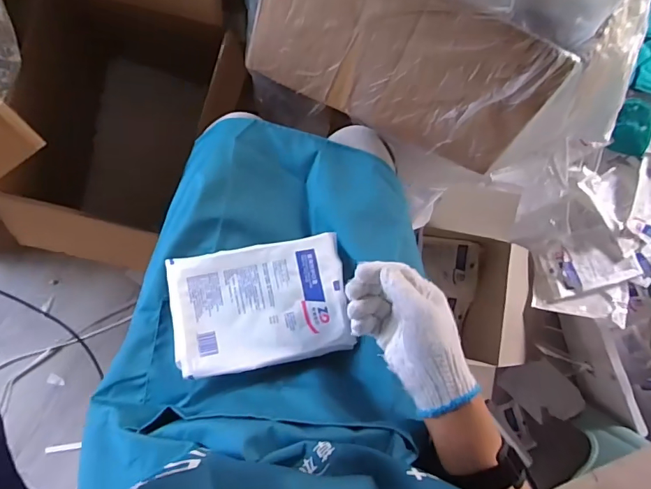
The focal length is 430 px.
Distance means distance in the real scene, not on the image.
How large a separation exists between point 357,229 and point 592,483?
65.1cm

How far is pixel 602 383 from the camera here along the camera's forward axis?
3.247ft

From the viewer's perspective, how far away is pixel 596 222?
989 mm

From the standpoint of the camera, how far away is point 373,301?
0.464 m

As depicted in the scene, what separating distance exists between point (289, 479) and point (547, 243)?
3.009 ft

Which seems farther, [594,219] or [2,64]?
[594,219]

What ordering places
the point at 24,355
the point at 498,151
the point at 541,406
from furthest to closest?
the point at 541,406 → the point at 24,355 → the point at 498,151

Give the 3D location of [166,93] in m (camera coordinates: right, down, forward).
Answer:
(-0.359, -0.340, 0.978)

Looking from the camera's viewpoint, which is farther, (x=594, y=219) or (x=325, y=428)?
(x=594, y=219)

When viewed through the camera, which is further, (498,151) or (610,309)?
(610,309)

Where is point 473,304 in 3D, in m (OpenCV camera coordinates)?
(0.362, 0.146, 1.060)

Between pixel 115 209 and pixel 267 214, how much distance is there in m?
0.595

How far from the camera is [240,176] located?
0.503 metres

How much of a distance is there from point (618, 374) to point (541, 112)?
664mm

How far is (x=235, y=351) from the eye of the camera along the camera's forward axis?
1.494 feet

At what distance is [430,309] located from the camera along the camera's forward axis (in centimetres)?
41.7

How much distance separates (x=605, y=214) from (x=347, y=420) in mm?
864

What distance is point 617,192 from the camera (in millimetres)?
1007

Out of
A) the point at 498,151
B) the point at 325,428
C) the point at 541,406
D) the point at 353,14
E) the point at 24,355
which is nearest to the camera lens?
the point at 325,428

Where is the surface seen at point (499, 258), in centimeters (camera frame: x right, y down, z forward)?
(38.9, 3.2, 97.1)

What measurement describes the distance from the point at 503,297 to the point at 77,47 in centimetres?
100.0

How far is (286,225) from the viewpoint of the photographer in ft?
1.744

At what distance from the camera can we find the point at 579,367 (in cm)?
103.8
